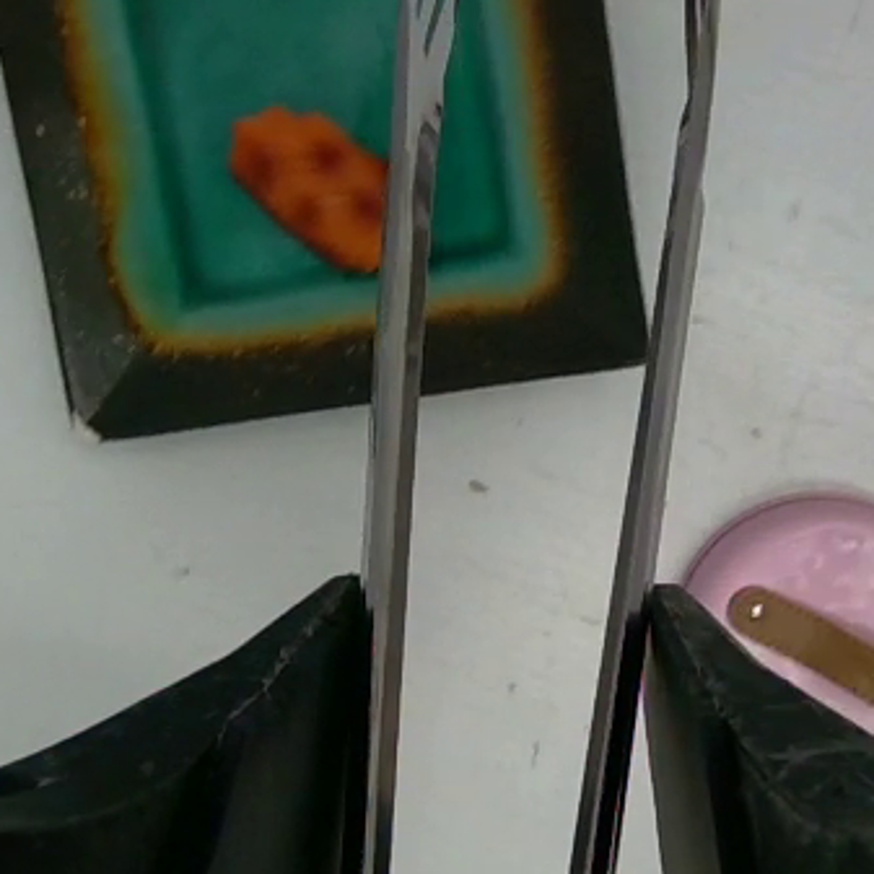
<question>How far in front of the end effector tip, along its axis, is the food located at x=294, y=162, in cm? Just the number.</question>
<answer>23.3</answer>
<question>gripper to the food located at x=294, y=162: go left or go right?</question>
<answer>left</answer>
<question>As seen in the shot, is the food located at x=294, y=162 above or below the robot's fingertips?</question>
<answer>above</answer>
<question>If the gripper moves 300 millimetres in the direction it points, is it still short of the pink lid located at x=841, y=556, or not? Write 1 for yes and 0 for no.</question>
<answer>0</answer>
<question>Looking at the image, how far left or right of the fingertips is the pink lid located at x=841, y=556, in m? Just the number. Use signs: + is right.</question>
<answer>0.111</answer>
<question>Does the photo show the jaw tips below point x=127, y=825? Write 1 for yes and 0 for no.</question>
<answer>0</answer>
